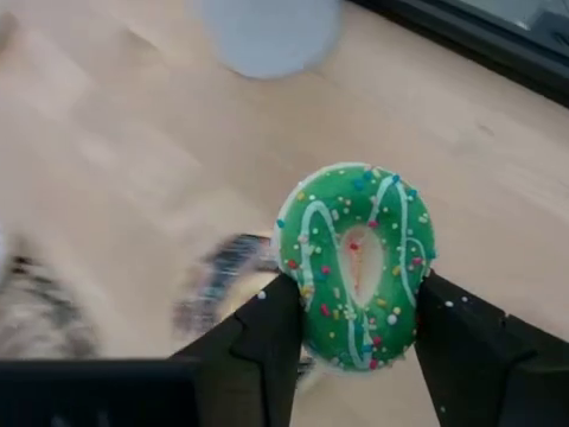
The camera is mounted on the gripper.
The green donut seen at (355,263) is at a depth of 9 centimeters.
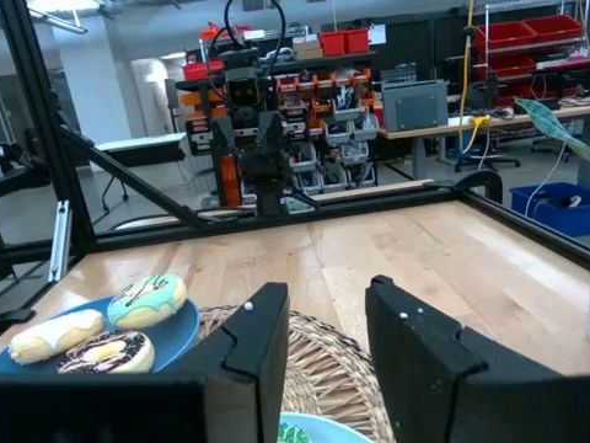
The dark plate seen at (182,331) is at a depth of 40 centimeters.
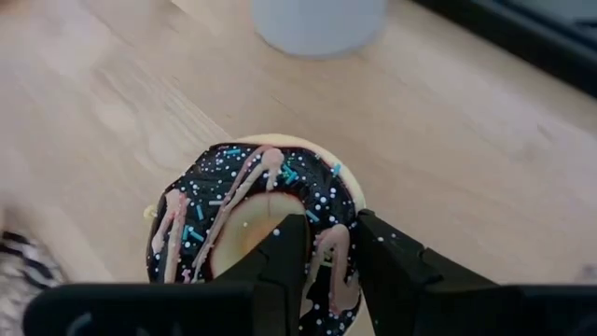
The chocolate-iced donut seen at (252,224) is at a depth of 10 centimeters.
